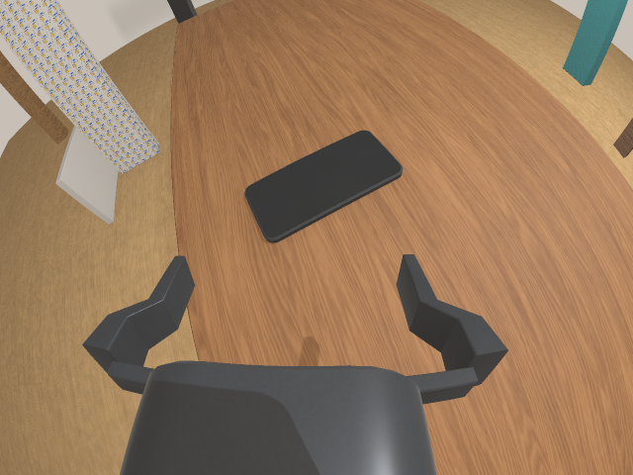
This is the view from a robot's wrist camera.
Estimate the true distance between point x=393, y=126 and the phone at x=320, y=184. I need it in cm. 11.6
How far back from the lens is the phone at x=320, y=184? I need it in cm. 27.7
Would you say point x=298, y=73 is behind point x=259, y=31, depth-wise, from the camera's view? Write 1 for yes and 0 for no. 0
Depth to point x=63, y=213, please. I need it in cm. 158.7
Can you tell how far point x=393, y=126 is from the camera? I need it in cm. 30.8
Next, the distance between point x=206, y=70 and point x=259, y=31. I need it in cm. 14.9
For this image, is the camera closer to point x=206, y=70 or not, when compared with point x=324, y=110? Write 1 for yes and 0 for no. 0
